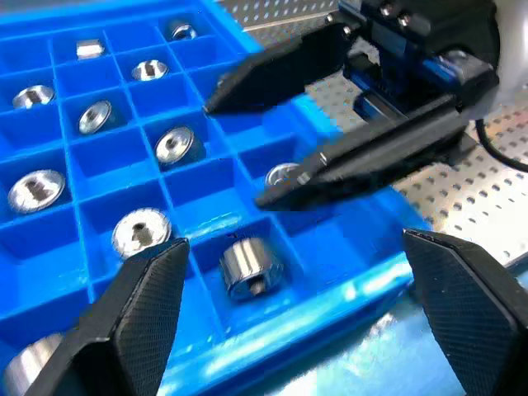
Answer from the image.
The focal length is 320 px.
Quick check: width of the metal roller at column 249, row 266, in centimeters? 3.7 centimeters
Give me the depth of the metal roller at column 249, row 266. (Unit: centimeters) 19.7 centimeters
